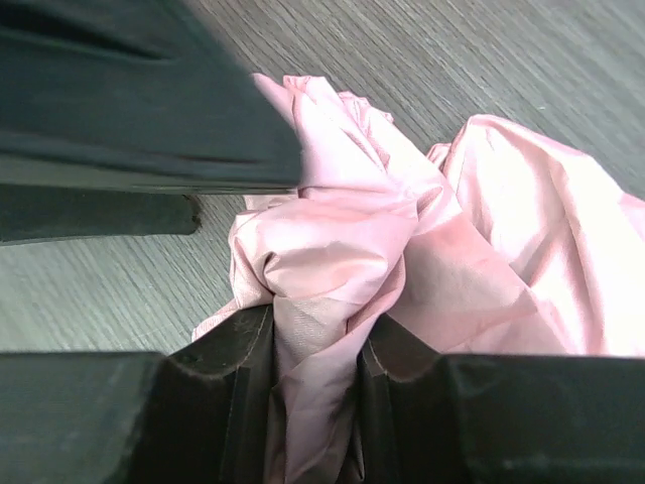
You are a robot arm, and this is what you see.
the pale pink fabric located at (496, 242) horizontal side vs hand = Right
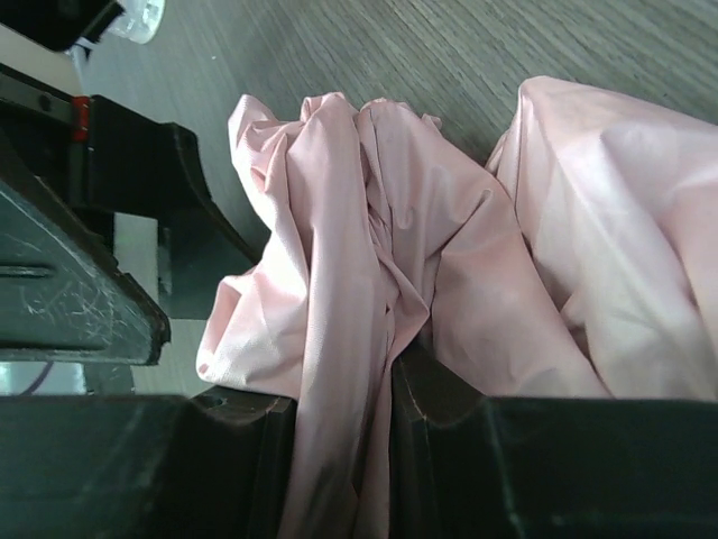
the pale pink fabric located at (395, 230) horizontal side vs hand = Right
